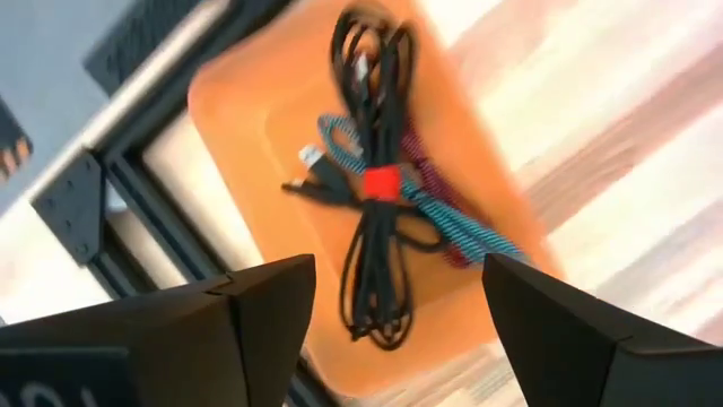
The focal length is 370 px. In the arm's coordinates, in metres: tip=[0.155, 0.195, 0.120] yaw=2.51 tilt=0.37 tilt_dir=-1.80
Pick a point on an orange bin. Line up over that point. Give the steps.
Orange bin: at (264, 89)
Going straight down, the gripper lands at: (410, 236)
Offset right in the image ≈ -0.097 m
Offset up in the image ≈ 0.096 m
Image right, in the arm's axes = (cos(yaw), sin(yaw)) = (cos(2.51), sin(2.51)) = (-0.807, 0.590)
Image up, in the arm's axes = (-sin(yaw), cos(yaw)) = (-0.590, -0.807)
Move = offset right × image right + offset up × image up = -0.097 × (-0.807, 0.590) + 0.096 × (-0.590, -0.807) = (0.022, -0.135) m
Goal = tip + move = (0.155, 0.195) + (0.022, -0.135) = (0.177, 0.060) m
Distance to move = √(0.022² + (-0.135)²) = 0.137 m
Already lined up (within 0.02 m)? 0.137 ≥ 0.02, so no
